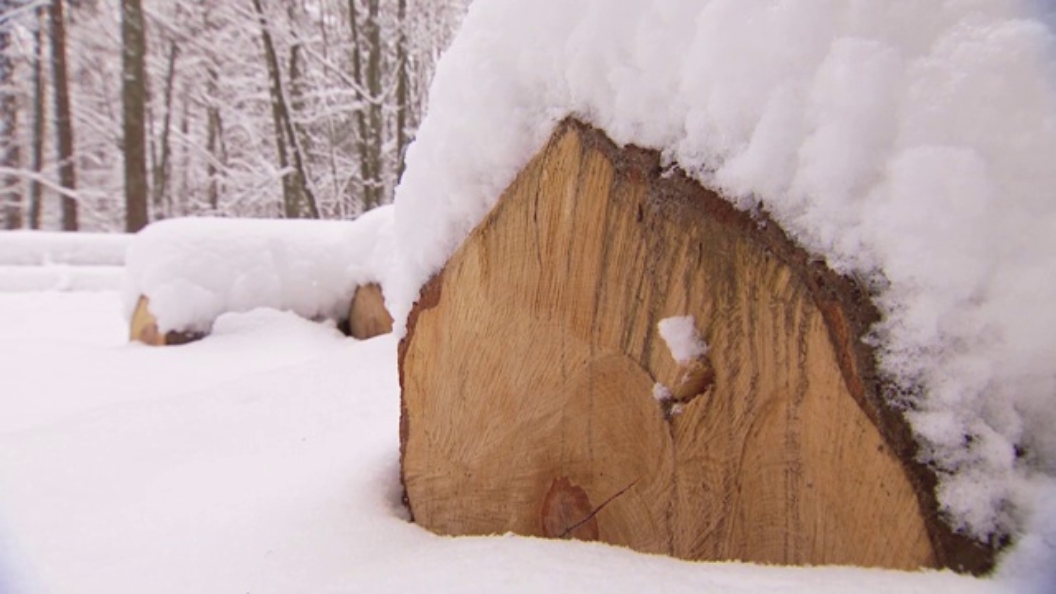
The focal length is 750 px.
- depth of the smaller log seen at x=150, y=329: 274.9 centimeters
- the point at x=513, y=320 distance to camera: 116.6 centimeters
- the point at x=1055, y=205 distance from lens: 86.6 centimeters
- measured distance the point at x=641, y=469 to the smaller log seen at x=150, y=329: 228.2 centimeters
